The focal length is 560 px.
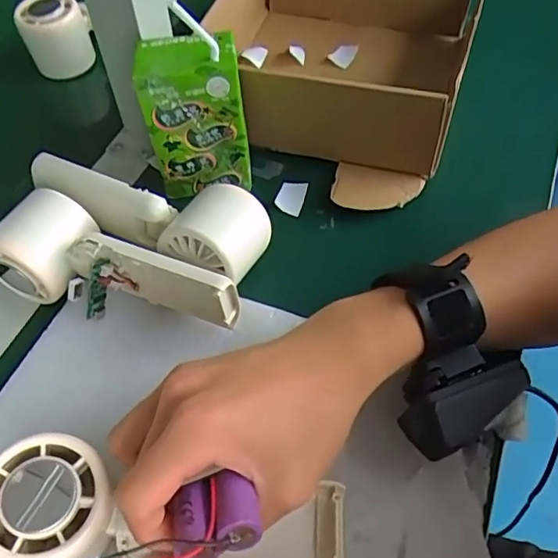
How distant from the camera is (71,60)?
510 millimetres

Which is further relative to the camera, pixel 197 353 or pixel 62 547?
pixel 197 353

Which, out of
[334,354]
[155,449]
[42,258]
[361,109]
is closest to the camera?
[155,449]

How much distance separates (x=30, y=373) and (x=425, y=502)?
0.235 m

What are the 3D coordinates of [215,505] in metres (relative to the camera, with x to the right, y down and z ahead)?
(-0.026, 0.092, 0.227)

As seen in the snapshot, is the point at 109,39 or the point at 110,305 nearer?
the point at 110,305

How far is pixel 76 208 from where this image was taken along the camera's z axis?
0.354 meters

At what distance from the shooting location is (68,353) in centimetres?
34.2

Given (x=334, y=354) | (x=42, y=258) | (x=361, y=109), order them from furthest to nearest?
(x=361, y=109) → (x=42, y=258) → (x=334, y=354)

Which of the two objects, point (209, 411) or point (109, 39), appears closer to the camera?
point (209, 411)

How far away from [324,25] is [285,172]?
7.69 inches

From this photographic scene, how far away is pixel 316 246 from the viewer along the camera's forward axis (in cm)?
39.6

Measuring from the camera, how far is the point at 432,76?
571mm

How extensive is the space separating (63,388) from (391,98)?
27.9 cm

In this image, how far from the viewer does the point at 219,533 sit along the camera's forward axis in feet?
0.713

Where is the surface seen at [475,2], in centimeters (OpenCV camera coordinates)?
(18.8, -26.4, 53.3)

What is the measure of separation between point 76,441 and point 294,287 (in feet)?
0.598

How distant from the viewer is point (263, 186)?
42.9cm

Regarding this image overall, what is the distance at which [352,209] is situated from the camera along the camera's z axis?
1.311 ft

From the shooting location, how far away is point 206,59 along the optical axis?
0.346 metres

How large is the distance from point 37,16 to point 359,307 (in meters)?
0.400

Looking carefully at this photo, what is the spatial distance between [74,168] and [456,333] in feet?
0.852

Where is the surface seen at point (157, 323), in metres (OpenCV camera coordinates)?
(-0.076, 0.027, 0.347)
